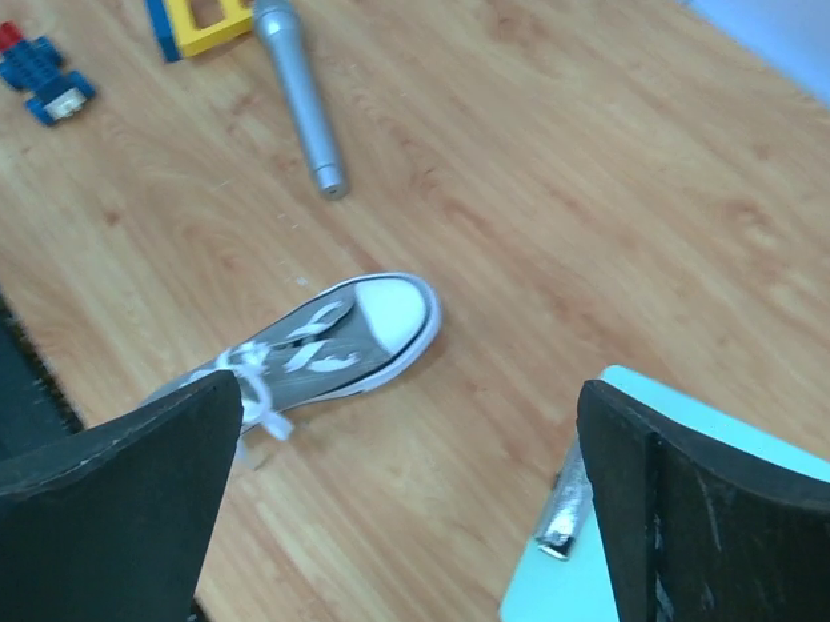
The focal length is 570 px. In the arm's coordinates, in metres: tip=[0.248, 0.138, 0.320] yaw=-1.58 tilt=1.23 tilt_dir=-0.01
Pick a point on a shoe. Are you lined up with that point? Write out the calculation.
Shoe: at (355, 336)
Where the gripper would land if lowered straight down: (435, 478)
Offset right in the picture ≈ -0.059 m
Offset up in the picture ≈ 0.101 m
Picture right, in the arm's axes = (cos(yaw), sin(yaw)) = (cos(-1.58), sin(-1.58)) = (-0.009, -1.000)
Picture up, in the arm's axes = (-sin(yaw), cos(yaw)) = (1.000, -0.009)
Move = offset right · picture right + offset up · picture up = -0.059 · (-0.009, -1.000) + 0.101 · (1.000, -0.009) = (0.102, 0.058) m
Goal = tip + move = (0.248, 0.138) + (0.102, 0.058) = (0.350, 0.196) m
Length of the move = √(0.102² + 0.058²) = 0.117 m
Lined up (within 0.02 m)? 0.117 ≥ 0.02, so no
